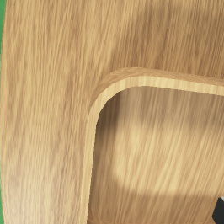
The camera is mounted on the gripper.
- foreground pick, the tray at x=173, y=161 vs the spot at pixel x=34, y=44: spot at pixel x=34, y=44
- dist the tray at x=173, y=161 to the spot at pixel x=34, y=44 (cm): 15.1
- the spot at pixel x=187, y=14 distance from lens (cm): 17.6
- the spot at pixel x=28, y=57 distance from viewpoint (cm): 18.0
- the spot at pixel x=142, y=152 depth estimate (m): 0.205
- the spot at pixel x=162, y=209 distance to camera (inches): 8.9
